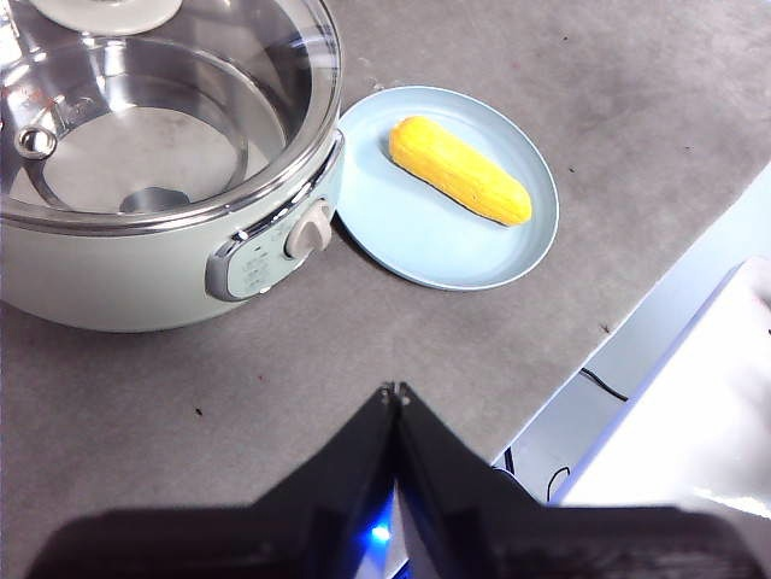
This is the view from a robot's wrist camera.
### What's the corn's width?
About 4.3 cm

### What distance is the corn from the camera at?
About 44.3 cm

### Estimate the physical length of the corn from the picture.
About 13.7 cm

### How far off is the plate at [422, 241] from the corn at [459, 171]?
About 6.5 cm

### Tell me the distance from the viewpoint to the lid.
About 39.6 cm

